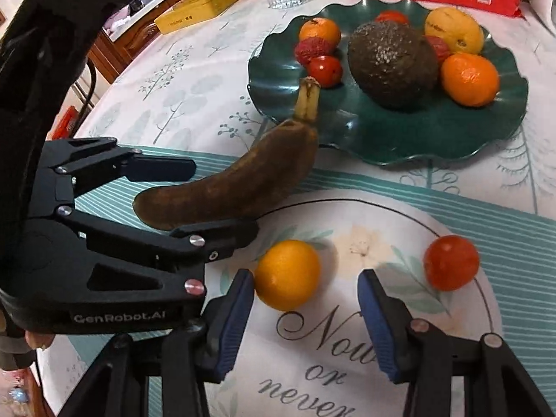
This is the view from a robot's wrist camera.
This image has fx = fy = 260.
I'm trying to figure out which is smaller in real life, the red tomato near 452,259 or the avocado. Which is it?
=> the red tomato
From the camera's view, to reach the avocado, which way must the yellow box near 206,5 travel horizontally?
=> right
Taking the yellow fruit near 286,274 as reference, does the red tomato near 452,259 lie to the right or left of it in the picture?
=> right
